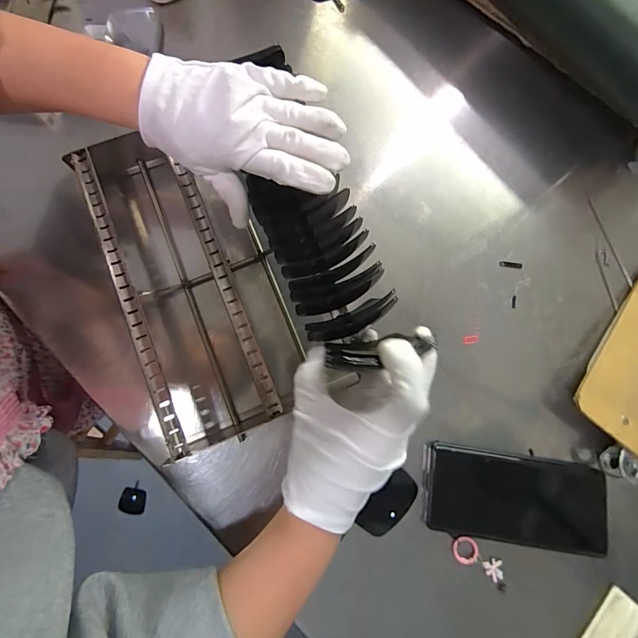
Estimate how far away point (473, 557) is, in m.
0.359
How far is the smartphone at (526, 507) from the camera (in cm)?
36.9
